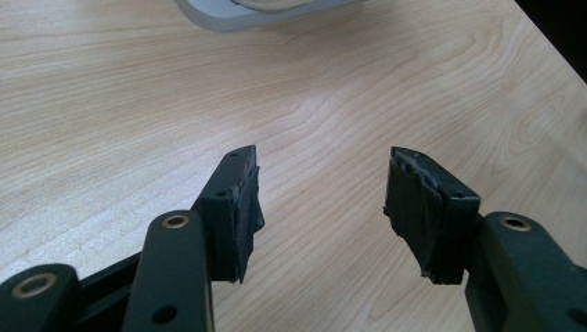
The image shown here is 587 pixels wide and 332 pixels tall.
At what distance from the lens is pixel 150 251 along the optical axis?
61 millimetres

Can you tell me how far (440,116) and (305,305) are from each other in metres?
0.206

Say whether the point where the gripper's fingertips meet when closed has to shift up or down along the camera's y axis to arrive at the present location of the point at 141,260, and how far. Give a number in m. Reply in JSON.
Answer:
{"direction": "down", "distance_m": 0.017}

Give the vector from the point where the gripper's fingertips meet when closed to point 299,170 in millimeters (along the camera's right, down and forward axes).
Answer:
(-6, 1, 73)

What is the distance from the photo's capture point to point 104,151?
0.473ft

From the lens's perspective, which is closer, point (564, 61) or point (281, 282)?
point (281, 282)

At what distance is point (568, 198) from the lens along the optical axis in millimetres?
301

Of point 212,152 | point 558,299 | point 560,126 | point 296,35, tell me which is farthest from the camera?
point 560,126

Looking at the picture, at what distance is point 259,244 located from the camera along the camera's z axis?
156mm

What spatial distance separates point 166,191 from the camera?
148 mm

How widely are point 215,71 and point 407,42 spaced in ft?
0.668

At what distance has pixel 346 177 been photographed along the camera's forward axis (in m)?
0.197

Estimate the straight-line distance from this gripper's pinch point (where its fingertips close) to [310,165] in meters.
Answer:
0.078

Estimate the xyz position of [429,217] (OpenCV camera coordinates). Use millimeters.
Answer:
(36, 14, 78)

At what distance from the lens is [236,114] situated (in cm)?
18.3

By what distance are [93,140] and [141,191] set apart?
0.112 feet

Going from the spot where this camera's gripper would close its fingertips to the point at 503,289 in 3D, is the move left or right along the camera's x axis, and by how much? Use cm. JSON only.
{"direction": "right", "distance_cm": 3.1}

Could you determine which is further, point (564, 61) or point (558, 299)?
point (564, 61)

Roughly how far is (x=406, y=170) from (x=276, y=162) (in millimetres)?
100

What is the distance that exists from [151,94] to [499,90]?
0.354m

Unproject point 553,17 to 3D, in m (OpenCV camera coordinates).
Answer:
(0.418, -0.240, 0.482)

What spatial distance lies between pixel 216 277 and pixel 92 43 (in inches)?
6.19

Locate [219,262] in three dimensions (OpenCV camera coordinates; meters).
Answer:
(-0.019, 0.025, 0.077)

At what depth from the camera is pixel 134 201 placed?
141 millimetres

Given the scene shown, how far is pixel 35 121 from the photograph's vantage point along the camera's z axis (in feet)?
0.451

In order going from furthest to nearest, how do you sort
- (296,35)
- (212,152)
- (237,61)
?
(296,35)
(237,61)
(212,152)

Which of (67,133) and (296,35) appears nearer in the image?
(67,133)
